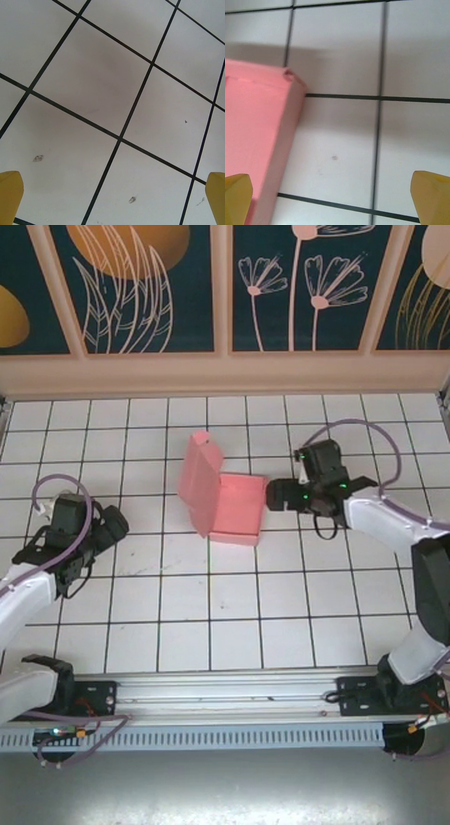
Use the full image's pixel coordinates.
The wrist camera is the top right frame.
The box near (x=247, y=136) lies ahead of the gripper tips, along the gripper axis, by 98 millimeters.
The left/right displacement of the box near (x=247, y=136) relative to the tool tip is 87 millimeters to the left.
